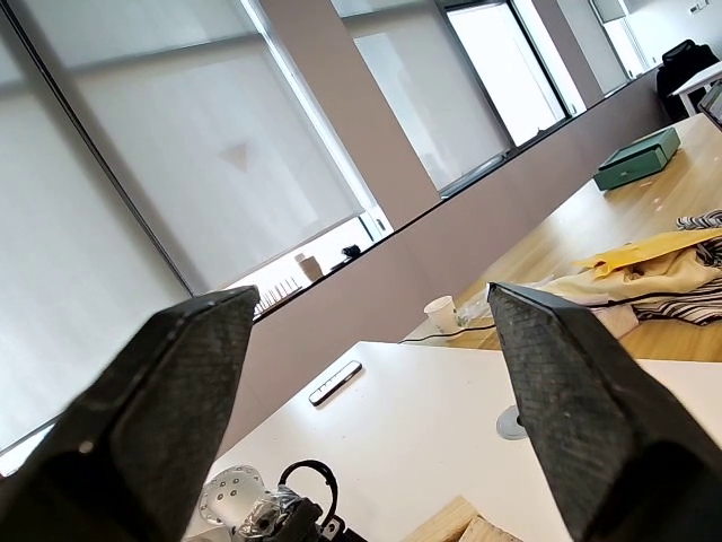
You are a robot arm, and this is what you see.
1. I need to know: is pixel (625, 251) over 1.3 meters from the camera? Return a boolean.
false
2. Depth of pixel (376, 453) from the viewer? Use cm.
The depth is 53.7 centimeters.
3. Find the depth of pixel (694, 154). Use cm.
Pixel (694, 154) sits about 98.1 centimeters away.
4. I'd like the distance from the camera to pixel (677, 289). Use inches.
Maybe 17.5 inches.
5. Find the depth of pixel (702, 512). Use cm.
Roughly 4.4 centimeters.
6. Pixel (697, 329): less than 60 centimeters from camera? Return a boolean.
true
